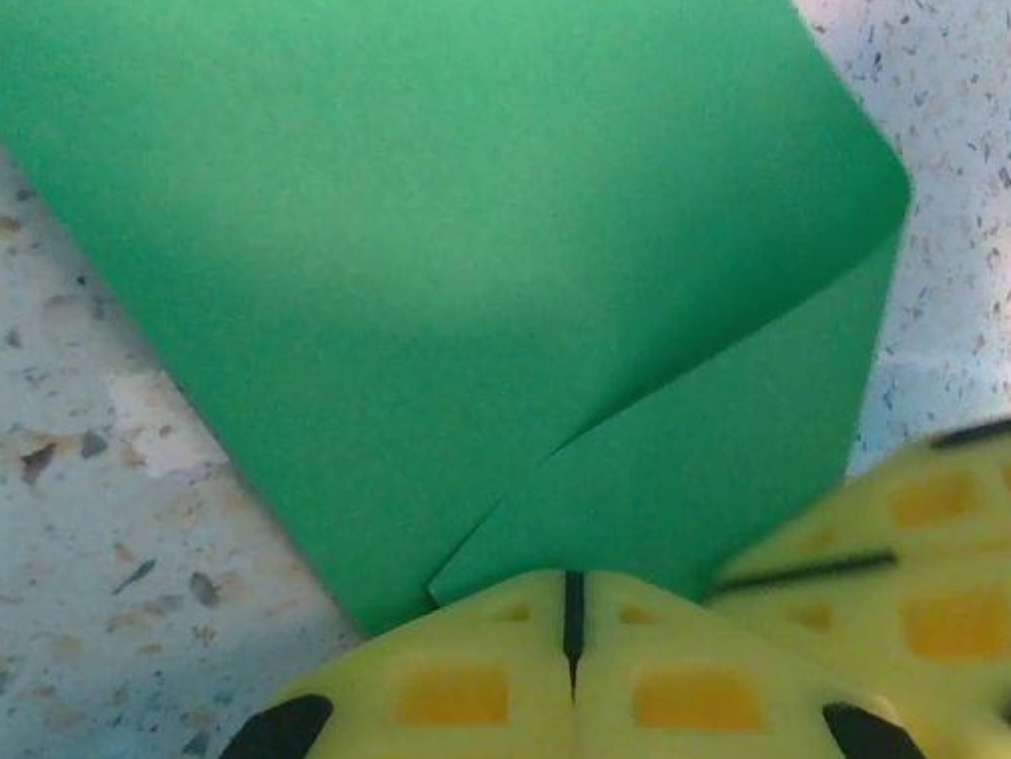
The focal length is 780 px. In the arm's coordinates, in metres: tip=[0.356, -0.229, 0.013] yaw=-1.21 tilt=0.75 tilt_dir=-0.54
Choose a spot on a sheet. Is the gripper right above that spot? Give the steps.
Sheet: pixel (426, 189)
Going straight down, the gripper lands at: (576, 615)
Gap right in the picture ≈ -0.019 m
Gap up in the picture ≈ 0.049 m
Picture right, in the arm's axes = (cos(yaw), sin(yaw)) = (cos(-1.21), sin(-1.21)) = (0.353, -0.936)
Picture up, in the arm's axes = (-sin(yaw), cos(yaw)) = (0.936, 0.353)
Move = gap right × picture right + gap up × picture up = -0.019 × (0.353, -0.936) + 0.049 × (0.936, 0.353) = (0.039, 0.035) m
Goal = tip + move = (0.356, -0.229) + (0.039, 0.035) = (0.395, -0.194) m
Distance to move = √(0.039² + 0.035²) = 0.052 m
Lined up (within 0.02 m)? 0.052 ≥ 0.02, so no
